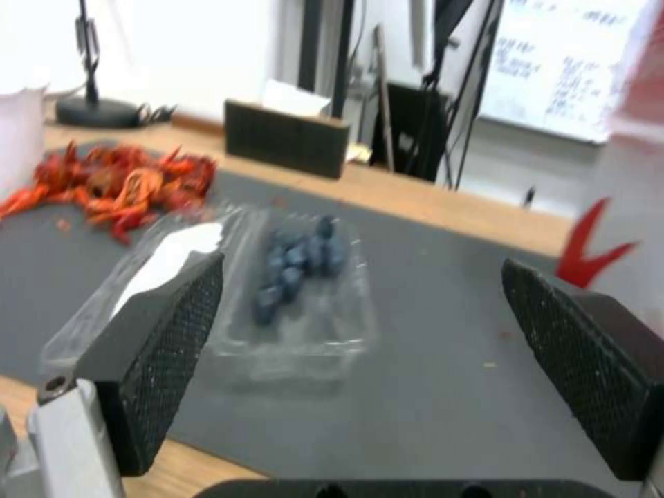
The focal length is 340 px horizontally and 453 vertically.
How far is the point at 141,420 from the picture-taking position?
71mm

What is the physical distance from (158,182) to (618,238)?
0.501 meters

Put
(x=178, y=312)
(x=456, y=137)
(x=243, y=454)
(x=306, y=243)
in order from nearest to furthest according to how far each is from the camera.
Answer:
(x=178, y=312)
(x=243, y=454)
(x=306, y=243)
(x=456, y=137)

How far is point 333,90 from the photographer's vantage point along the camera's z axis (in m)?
1.310

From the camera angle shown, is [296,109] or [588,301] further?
[296,109]

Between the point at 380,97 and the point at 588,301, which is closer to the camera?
the point at 588,301

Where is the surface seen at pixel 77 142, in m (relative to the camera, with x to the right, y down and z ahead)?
(-0.443, -0.146, 0.576)

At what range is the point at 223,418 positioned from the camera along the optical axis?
0.199 metres

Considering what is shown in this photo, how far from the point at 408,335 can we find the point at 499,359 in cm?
7.9

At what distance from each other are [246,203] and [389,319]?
0.834ft

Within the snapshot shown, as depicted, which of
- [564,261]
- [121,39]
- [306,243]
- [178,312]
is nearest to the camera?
[178,312]

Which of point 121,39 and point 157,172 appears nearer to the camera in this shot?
point 157,172

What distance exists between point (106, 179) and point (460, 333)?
1.310 feet

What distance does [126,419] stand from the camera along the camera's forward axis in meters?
0.066

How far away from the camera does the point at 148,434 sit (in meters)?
0.074

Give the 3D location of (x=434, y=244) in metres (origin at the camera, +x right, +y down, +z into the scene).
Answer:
(0.140, -0.010, 0.463)

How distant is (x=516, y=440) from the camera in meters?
0.223

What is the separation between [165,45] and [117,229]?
0.571 meters

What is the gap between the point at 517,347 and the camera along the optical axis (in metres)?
0.306

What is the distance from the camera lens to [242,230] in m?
0.396

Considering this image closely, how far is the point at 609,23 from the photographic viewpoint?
199.7 centimetres

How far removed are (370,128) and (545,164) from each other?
1.343 meters

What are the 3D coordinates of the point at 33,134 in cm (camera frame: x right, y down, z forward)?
(-32.0, -9.6, 35.5)
